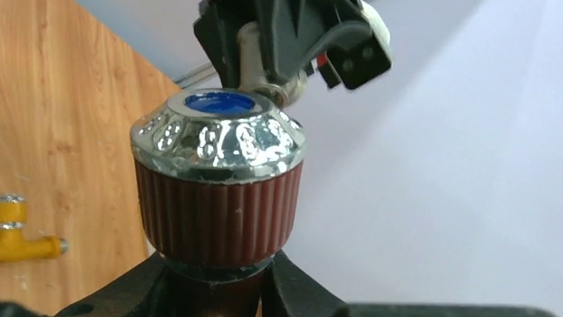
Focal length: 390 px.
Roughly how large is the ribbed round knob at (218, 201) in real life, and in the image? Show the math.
Actual span ~ 4.1 cm
Edges: (218, 90), (218, 268)
Apparent span = 268 - 90 = 178 px
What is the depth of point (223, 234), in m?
0.081
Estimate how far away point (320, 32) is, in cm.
23.2
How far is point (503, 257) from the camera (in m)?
0.677
